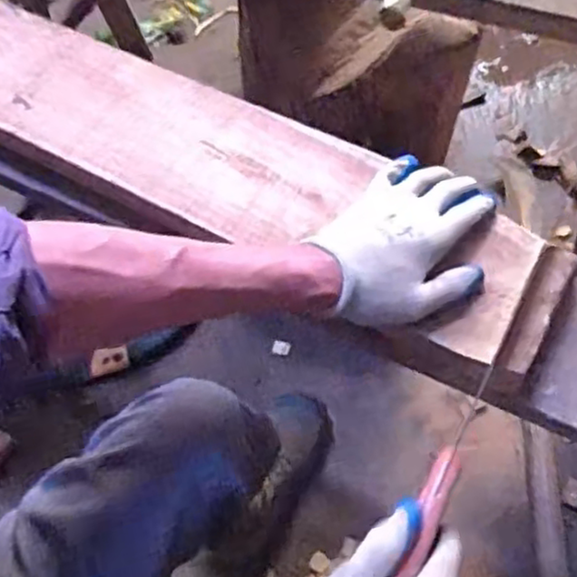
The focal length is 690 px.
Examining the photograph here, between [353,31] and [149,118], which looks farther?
[353,31]

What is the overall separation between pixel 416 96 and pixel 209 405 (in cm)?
62.3

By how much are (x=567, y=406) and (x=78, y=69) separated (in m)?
0.554

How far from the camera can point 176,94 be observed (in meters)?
0.679

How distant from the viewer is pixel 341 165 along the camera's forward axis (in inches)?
24.47

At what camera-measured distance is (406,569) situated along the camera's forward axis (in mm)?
397

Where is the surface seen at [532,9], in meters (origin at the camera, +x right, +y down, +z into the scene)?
(0.267, -0.304, 0.748)

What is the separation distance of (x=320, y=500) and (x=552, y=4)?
68.6 centimetres

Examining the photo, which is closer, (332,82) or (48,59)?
(48,59)

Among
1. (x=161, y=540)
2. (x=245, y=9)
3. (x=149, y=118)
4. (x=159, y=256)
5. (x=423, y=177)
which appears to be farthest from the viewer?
(x=245, y=9)

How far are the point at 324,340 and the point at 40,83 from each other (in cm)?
55.9

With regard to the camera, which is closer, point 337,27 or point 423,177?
point 423,177

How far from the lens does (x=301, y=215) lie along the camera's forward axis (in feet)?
1.975

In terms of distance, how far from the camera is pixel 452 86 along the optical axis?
3.139 ft

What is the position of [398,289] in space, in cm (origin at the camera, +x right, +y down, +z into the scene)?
(8.2, 0.1, 50.6)

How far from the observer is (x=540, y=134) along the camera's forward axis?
1268 millimetres

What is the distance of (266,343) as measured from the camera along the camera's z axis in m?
1.095

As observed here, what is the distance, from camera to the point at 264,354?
1.087 metres

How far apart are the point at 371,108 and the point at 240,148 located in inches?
16.05

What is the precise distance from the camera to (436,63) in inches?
36.53

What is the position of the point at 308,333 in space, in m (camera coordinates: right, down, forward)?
(0.034, 0.072, 1.094)

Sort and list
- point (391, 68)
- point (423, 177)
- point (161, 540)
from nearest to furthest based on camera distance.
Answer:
point (161, 540)
point (423, 177)
point (391, 68)

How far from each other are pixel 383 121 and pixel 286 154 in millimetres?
416
